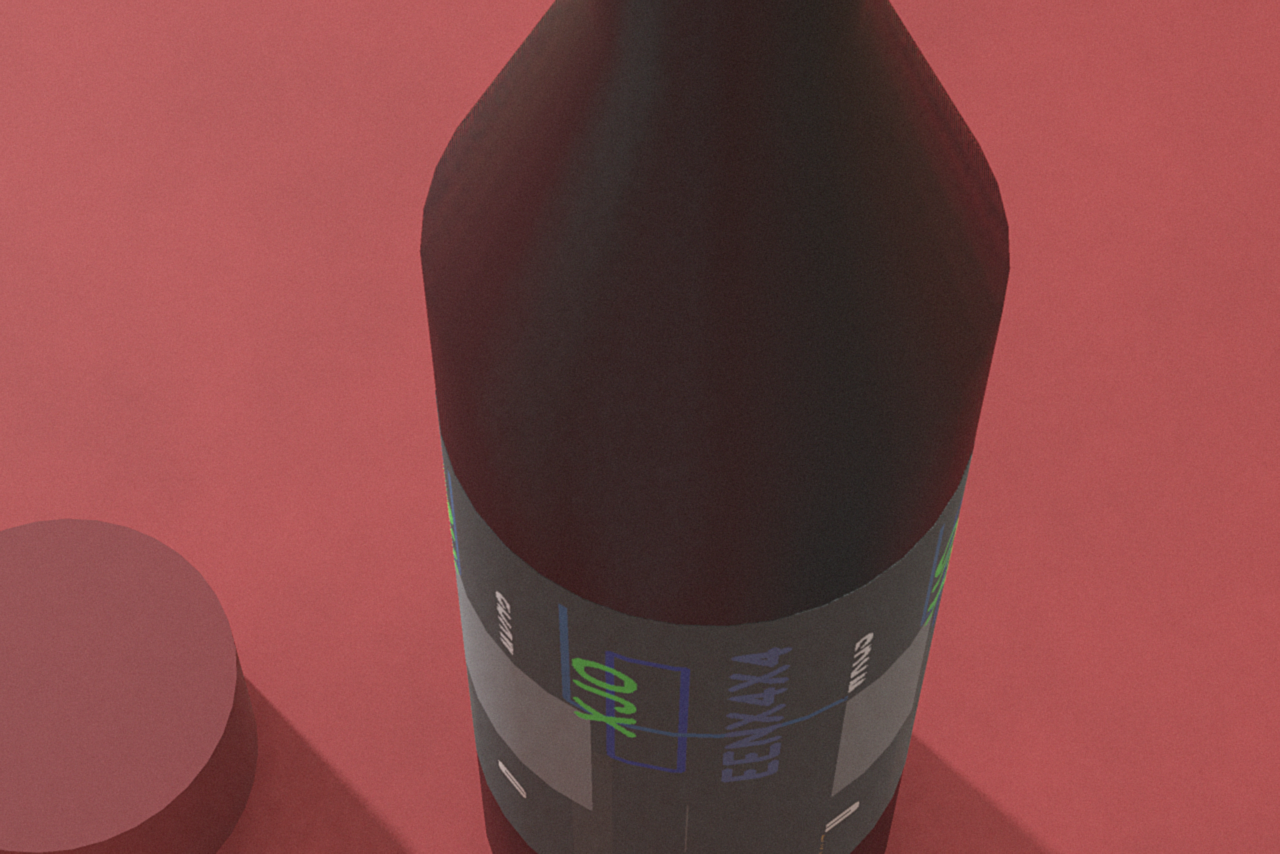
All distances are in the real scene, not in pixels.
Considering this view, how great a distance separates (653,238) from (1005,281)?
0.058 m

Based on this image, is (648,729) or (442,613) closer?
(648,729)

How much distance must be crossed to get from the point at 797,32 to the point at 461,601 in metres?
0.153

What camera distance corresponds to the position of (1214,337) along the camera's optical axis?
1.901 feet

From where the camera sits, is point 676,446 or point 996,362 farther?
point 996,362

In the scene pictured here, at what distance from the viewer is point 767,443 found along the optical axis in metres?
0.345

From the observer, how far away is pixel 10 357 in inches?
22.67

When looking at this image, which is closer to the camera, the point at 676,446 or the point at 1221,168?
the point at 676,446

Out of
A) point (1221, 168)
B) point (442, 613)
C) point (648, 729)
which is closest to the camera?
point (648, 729)

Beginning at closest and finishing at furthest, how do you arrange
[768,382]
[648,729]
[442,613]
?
1. [768,382]
2. [648,729]
3. [442,613]

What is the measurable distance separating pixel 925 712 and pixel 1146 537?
0.191 feet

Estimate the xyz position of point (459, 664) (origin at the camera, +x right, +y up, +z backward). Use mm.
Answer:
(-34, -45, -543)

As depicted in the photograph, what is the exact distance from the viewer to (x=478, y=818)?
0.527 m

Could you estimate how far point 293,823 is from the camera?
527mm

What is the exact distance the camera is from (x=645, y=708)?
1.334 ft

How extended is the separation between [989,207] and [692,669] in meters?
0.078

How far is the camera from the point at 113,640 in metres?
0.507

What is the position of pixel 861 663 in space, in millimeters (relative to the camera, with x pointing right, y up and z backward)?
(32, -34, -408)

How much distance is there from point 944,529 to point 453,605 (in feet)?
0.563

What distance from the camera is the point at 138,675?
50.4 centimetres

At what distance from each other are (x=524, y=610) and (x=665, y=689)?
23 mm

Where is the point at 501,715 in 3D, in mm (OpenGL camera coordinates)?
(-22, -45, -445)

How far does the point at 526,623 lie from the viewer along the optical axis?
1.321ft
